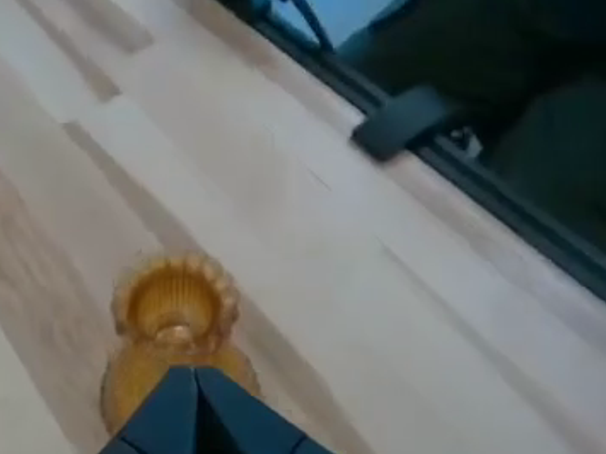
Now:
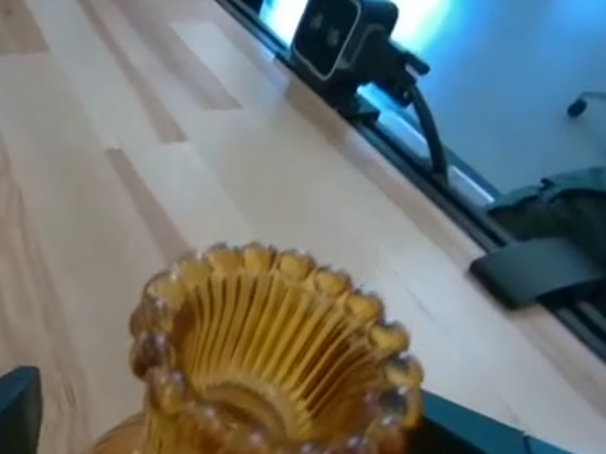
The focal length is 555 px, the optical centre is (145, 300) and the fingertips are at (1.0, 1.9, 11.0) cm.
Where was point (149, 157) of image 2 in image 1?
[95, 119]
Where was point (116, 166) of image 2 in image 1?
[73, 137]
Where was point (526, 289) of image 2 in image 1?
[394, 141]
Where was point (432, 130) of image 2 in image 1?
[311, 15]
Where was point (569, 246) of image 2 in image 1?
[430, 91]
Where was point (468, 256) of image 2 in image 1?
[350, 125]
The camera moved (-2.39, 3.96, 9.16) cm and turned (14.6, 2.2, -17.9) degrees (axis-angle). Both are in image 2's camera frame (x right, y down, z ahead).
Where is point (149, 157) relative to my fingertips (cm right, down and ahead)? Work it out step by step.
Match in image 1: (95, 119)
Lens distortion: small
With the camera's turn undone = (95, 119) rotated by (-14.6, -2.2, 17.9) degrees = (111, 255)
Shift in y = 255 - 157 = 98 px
Pixels from centre = 255 - 300 = -45 px
Depth = (focal length × move down - pixels from centre × move ahead) / shift = (555 × 3.96 - (-45) × 9.16) / 98 = (2197.8 - (-412.2)) / 98 = 2610 / 98 = 26.6 cm
Right of the camera = (x - centre x) × depth / focal length = (149 - 145) × 26.6 / 555 = 0.2 cm
Down from the camera = (y - centre y) × depth / focal length = (157 - 300) × 26.6 / 555 = -6.9 cm
Offset = (right, down, depth) - fingertips = (0.2, -6.9, 26.6) - (1.0, 1.9, 11.0) = (-0.8, -8.8, 15.6) cm
Would closing now pinch that exact spot? no
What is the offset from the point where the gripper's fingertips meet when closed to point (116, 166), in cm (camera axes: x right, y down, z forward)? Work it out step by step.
Match in image 1: (73, 137)
Lens distortion: small
With the camera's turn undone = (73, 137) rotated by (-14.6, -2.2, 17.9) degrees = (85, 264)
Shift in y = 264 - 166 = 98 px
Pixels from centre = 264 - 300 = -36 px
Depth = (focal length × move down - pixels from centre × move ahead) / shift = (555 × 3.96 - (-36) × 9.16) / 98 = (2197.8 - (-329.76)) / 98 = 2527.56 / 98 = 25.8 cm
Right of the camera = (x - centre x) × depth / focal length = (116 - 145) × 25.8 / 555 = -1.3 cm
Down from the camera = (y - centre y) × depth / focal length = (166 - 300) × 25.8 / 555 = -6.2 cm
Offset = (right, down, depth) - fingertips = (-1.3, -6.2, 25.8) - (1.0, 1.9, 11.0) = (-2.3, -8.1, 14.8) cm
Would closing now pinch that exact spot? no
